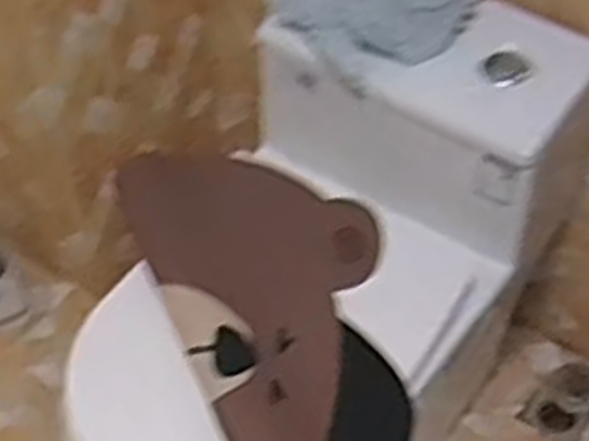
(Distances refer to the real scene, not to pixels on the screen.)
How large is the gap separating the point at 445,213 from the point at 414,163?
0.071m

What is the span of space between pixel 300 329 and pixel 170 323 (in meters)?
0.147

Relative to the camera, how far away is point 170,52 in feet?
5.458

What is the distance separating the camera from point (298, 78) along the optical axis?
1.342 metres

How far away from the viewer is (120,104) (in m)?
1.574

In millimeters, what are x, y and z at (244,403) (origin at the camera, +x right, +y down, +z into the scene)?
(-53, 195, 1157)

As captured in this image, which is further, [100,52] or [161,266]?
[100,52]

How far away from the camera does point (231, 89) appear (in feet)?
5.670

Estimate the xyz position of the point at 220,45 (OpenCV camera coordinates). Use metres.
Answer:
(-0.114, -0.271, 1.702)

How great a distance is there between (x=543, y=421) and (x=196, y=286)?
651mm

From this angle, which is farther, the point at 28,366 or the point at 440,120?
the point at 28,366

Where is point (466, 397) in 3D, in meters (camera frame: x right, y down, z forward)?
(0.262, 0.270, 1.642)

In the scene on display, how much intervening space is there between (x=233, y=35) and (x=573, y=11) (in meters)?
0.557

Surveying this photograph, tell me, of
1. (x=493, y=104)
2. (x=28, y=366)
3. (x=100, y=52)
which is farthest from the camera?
(x=28, y=366)

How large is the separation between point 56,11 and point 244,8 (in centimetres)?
35.1

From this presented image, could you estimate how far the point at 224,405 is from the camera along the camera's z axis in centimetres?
116.2

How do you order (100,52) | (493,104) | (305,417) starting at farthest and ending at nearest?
1. (100,52)
2. (493,104)
3. (305,417)

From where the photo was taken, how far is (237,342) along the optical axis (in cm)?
120.4

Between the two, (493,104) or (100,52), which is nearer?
(493,104)

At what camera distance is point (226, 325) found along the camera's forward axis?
3.977 ft

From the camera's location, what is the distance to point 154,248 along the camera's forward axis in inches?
51.76

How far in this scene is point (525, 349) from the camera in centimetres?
165.9

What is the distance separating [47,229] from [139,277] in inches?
20.18
